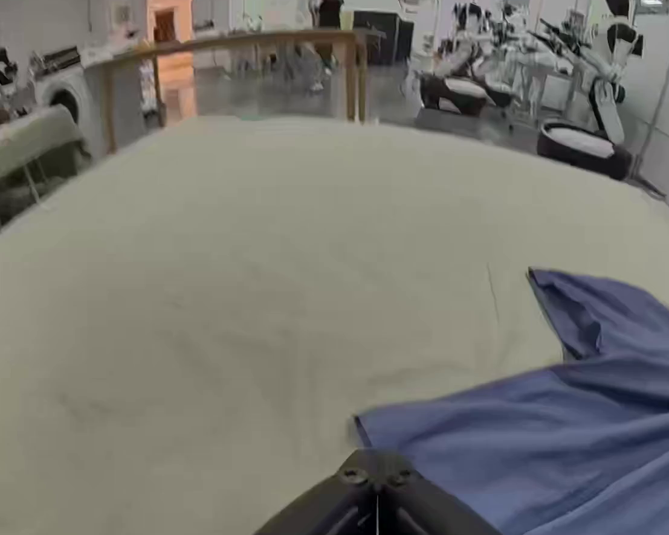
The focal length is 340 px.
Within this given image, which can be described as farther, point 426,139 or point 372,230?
point 426,139

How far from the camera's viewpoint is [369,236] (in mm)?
437

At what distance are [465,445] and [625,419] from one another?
0.165 metres

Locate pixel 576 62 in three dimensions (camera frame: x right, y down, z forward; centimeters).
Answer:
(162.3, -151.5, 173.8)

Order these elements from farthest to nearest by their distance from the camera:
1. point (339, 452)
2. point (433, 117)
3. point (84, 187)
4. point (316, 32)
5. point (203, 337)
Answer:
1. point (433, 117)
2. point (316, 32)
3. point (84, 187)
4. point (203, 337)
5. point (339, 452)

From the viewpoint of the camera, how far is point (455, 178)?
24.34 inches

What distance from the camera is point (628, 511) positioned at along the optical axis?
0.140m

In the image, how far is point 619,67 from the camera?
56.80 inches

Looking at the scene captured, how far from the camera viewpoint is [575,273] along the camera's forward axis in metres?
0.379

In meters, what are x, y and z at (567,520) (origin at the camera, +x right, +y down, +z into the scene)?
(0.152, 0.167, 0.148)

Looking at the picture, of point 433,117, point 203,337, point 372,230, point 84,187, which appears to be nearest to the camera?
point 203,337

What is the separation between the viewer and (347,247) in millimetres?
417

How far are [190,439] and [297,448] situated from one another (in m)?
0.082

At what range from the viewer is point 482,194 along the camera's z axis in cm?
56.7

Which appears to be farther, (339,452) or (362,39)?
(362,39)

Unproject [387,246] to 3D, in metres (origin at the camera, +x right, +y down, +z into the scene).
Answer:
(0.064, -0.026, 0.419)

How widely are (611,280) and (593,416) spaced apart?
25.2 cm

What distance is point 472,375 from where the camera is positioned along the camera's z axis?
261 mm

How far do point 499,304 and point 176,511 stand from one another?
13.73 inches

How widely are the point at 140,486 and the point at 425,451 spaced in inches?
8.12

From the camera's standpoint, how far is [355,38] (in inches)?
54.88

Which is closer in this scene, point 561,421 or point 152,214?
point 561,421

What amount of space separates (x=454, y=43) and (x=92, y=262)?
3.815 meters
